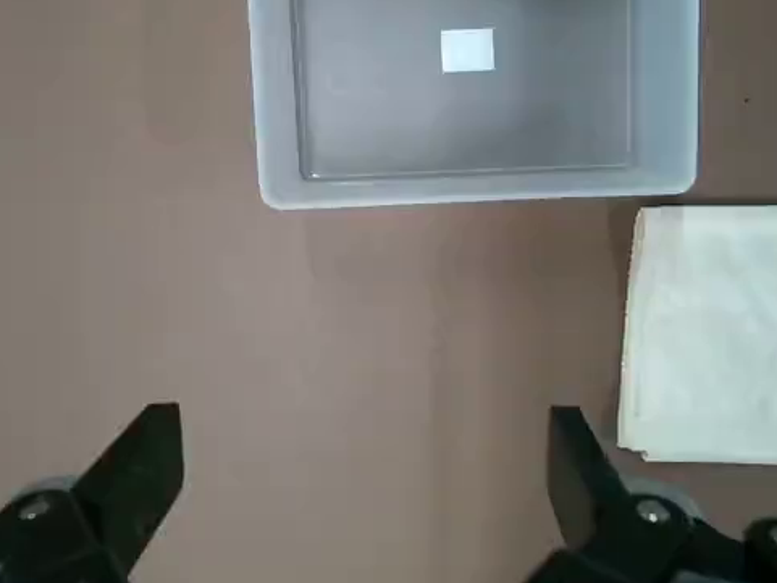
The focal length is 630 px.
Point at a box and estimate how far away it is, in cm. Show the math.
Location: (272, 42)
Edges: (250, 40), (699, 21)
Span in the image = sqrt((699 - 250)^2 + (40 - 21)^2) = 449 px
Physical span: about 32.6 cm
Distance from the camera = focal length * physical span / span in the image = 630 * 32.6 / 449 = 45.7 cm
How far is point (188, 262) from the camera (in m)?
0.581
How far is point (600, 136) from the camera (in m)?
0.560
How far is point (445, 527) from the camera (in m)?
0.604
